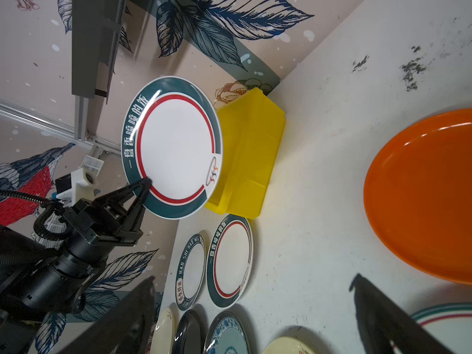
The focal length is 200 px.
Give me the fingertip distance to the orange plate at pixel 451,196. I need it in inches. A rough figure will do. ~9 inches
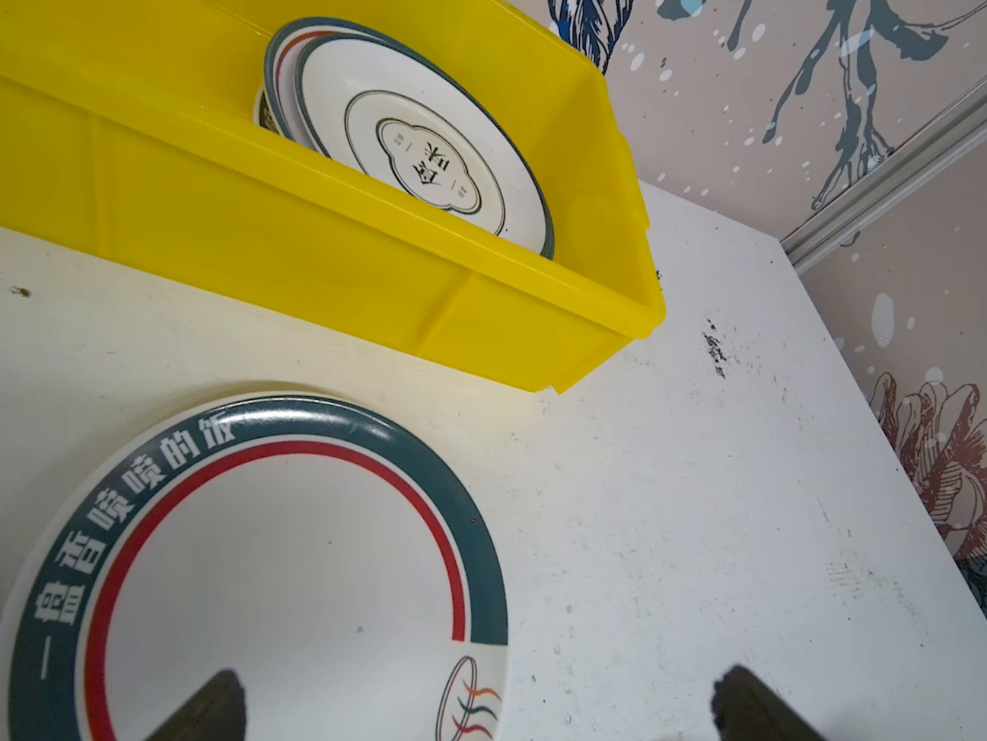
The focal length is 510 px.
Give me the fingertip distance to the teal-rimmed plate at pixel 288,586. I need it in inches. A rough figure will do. ~6 inches
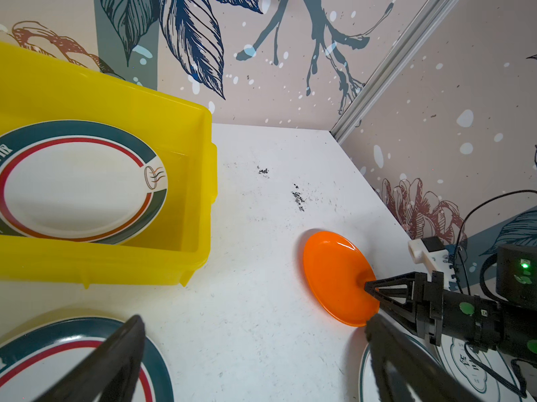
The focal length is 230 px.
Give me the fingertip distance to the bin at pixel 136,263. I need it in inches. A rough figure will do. ~5 inches
